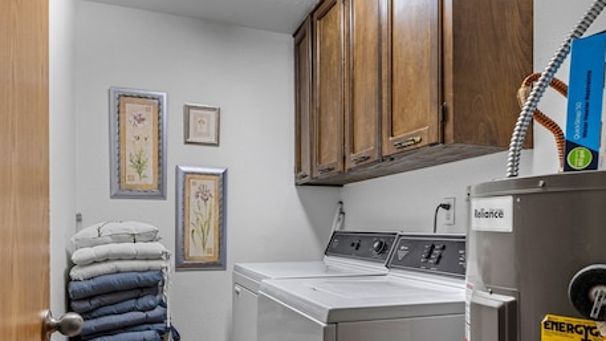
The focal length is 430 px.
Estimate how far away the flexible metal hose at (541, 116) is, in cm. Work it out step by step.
Opposite edges: (562, 80), (559, 169)
Real size ≈ 20.8 cm
Size in the image = √((562 − 559)² + (169 − 80)²) = 89 px
Depth = focal length × real size ÷ size in the image = 430 × 20.8 ÷ 89 = 100.5 cm
